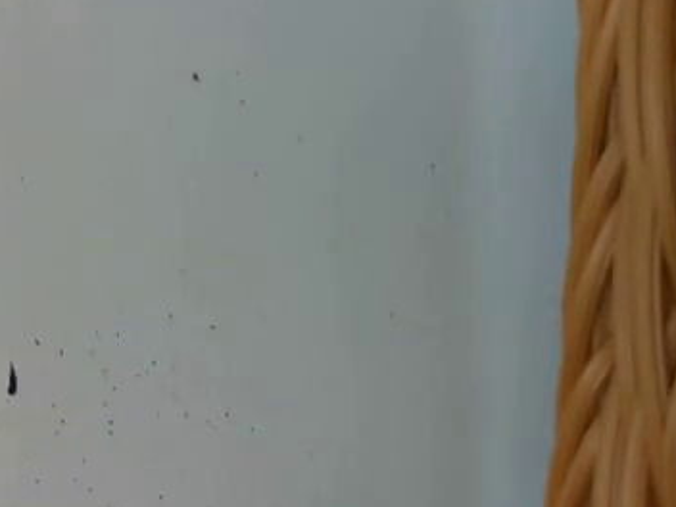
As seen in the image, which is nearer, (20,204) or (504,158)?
(20,204)

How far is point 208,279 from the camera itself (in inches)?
9.96

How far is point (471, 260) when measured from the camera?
0.972 ft

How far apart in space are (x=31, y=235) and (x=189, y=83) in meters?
0.047

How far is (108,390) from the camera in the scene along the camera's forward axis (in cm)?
24.2

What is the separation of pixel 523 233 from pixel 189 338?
100 millimetres

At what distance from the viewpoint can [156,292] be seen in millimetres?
247

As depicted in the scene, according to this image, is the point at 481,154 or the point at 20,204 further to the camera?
the point at 481,154

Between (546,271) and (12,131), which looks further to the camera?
(546,271)

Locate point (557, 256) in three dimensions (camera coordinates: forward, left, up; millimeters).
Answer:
(314, -58, -1)

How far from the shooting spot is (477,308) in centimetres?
29.7

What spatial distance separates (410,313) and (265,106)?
0.062 m

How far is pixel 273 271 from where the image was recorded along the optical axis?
261mm

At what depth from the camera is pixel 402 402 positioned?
281mm

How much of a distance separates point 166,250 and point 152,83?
0.035m

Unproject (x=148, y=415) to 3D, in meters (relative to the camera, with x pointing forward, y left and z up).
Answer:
(0.245, 0.040, -0.034)

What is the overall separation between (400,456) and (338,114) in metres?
0.082

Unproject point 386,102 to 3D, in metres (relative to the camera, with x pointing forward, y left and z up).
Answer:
(0.281, -0.011, 0.036)

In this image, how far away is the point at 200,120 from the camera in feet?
0.831

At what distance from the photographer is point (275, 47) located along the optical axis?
263mm

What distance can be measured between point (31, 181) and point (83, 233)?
0.58 inches
